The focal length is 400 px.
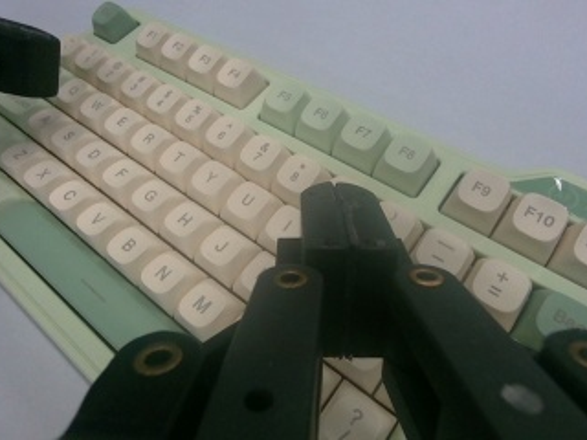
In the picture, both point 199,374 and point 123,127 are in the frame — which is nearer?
point 199,374

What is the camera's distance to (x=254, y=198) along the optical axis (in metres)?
0.145

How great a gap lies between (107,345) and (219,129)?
0.292ft

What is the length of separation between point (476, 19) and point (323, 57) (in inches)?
3.94

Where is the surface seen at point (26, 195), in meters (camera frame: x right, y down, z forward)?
(-0.110, -0.010, 0.166)

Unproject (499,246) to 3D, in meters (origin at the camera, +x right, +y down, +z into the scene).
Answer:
(0.067, 0.009, 0.128)

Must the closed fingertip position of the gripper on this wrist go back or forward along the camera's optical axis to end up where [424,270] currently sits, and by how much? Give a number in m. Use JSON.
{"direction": "back", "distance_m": 0.042}

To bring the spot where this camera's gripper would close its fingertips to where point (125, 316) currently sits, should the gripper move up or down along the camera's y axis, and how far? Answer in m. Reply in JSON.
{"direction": "down", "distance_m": 0.025}

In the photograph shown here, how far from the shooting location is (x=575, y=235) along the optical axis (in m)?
0.117

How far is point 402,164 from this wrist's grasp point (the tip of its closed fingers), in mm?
46

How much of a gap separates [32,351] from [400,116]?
0.639 ft

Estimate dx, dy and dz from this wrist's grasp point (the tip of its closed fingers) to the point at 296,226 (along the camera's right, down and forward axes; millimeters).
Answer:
(-11, -4, 25)

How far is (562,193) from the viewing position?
134 mm

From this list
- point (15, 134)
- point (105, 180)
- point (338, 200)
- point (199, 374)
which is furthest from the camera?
point (15, 134)

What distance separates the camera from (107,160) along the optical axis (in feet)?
0.542

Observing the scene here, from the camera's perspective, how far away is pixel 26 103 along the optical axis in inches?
7.48

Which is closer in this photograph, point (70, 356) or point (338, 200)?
point (338, 200)

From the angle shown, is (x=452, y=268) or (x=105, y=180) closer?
(x=452, y=268)

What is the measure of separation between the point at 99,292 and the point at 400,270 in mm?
106

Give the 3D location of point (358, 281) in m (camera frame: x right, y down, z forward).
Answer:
(0.012, 0.011, 0.073)

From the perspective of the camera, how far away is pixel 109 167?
0.163m

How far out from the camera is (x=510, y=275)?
11.6 centimetres

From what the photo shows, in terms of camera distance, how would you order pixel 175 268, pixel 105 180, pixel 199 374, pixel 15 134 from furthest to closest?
pixel 15 134 → pixel 105 180 → pixel 175 268 → pixel 199 374

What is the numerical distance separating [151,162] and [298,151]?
0.199ft

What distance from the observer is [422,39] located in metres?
0.238

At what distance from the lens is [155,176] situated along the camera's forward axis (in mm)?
161
